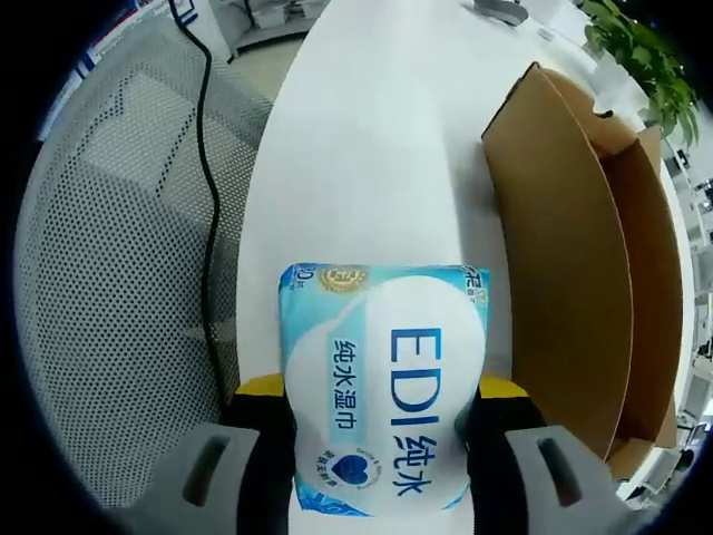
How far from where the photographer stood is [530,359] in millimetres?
113

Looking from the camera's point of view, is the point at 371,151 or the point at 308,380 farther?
the point at 371,151

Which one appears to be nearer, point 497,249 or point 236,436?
point 236,436

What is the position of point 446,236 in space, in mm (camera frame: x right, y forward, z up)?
(46, 143, 23)

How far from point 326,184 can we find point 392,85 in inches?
4.95

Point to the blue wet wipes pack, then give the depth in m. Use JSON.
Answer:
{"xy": [384, 385], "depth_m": 0.072}

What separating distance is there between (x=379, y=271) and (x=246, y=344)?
0.10 meters

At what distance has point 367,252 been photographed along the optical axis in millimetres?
139

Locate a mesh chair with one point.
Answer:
(111,279)

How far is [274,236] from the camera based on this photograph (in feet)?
0.46

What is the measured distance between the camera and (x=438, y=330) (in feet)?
0.25

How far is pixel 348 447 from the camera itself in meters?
0.07

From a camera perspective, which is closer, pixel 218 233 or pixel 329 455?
pixel 329 455

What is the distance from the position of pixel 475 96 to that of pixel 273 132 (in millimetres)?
193

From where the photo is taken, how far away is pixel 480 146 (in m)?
0.16

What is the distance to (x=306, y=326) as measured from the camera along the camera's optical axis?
0.08m

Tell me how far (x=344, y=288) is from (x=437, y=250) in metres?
0.08

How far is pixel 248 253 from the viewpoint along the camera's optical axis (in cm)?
13.7

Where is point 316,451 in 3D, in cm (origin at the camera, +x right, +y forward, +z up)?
(-2.1, 6.6, -6.6)
